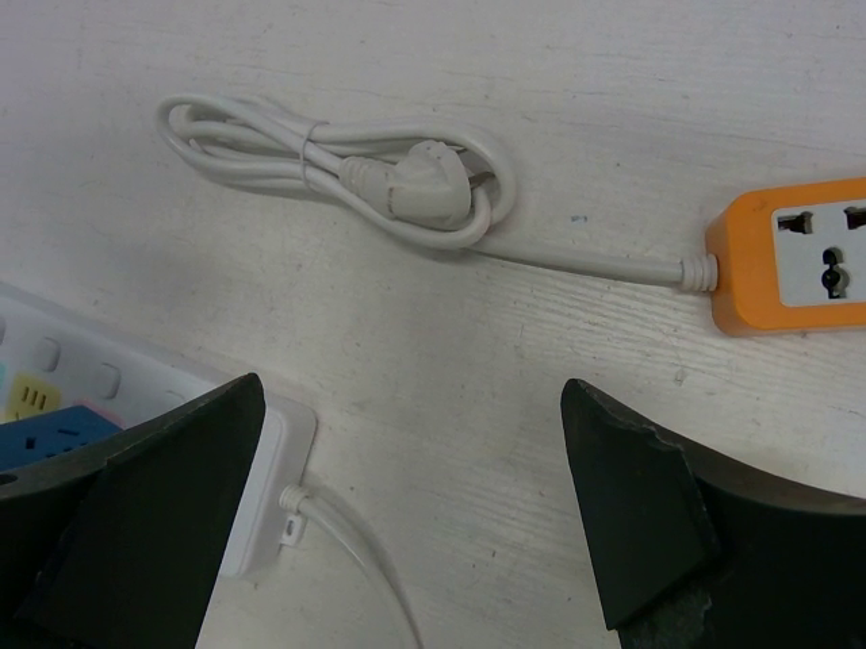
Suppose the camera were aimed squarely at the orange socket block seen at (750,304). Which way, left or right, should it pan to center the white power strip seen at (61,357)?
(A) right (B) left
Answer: (B)
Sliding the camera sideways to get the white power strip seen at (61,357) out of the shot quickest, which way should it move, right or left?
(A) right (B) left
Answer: (A)
